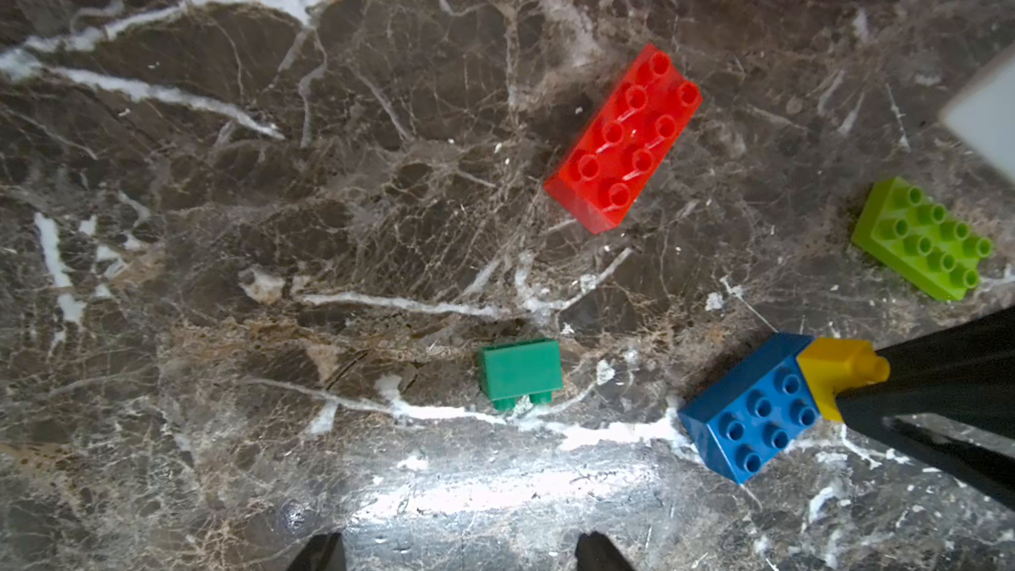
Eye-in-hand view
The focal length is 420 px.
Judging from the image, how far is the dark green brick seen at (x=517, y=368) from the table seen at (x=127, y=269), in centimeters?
Approximately 15.3 cm.
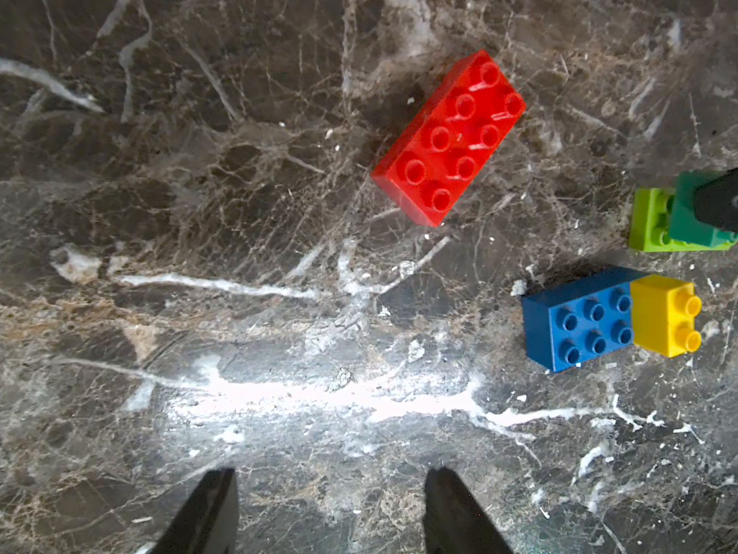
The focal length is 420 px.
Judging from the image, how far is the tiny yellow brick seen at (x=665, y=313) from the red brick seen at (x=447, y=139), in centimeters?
Approximately 13.2 cm.
